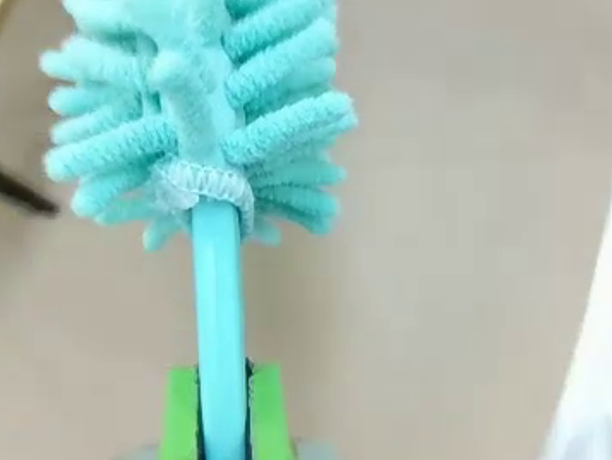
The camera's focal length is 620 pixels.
Using depth, how far is pixel column 367, row 160 from pixel column 570, row 237? 6 inches
Is it the case that pixel column 11, row 239 lies farther from the camera than pixel column 319, row 14? (yes/no) Yes
Which is at a greater distance from the camera, pixel column 367, row 160 or pixel column 319, row 208? Pixel column 367, row 160
